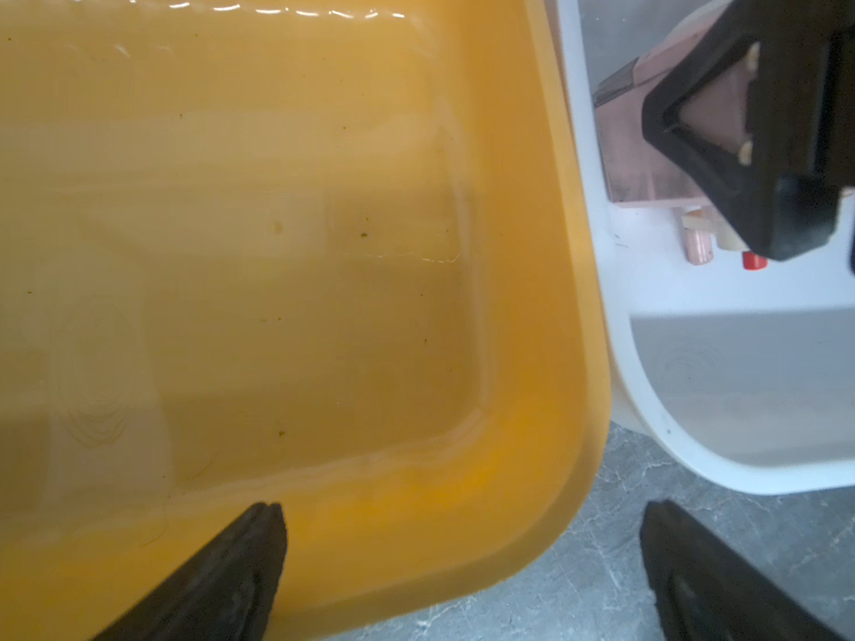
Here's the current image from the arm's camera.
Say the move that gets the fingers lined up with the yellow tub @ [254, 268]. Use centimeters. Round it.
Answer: Left 9 cm and up 2 cm
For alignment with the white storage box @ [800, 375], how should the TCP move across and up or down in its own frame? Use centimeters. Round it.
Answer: Right 19 cm and down 4 cm
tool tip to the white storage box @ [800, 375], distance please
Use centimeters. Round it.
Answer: 22 cm
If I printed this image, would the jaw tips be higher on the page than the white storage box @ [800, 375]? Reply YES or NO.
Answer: NO
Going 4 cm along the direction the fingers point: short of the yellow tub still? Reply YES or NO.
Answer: YES
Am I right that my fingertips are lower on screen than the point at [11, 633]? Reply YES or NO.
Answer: NO
